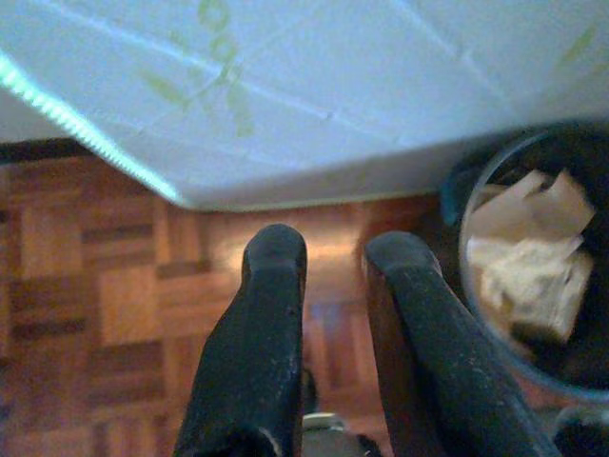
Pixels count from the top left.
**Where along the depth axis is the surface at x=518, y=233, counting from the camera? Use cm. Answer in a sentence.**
From the viewpoint of this photo, the surface at x=518, y=233 is 52.6 cm away.

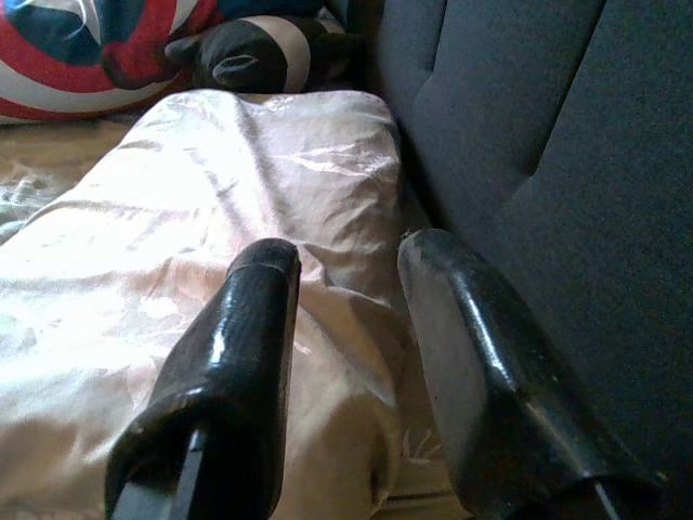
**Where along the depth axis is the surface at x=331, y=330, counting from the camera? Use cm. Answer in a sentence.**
From the viewpoint of this photo, the surface at x=331, y=330 is 30.2 cm away.

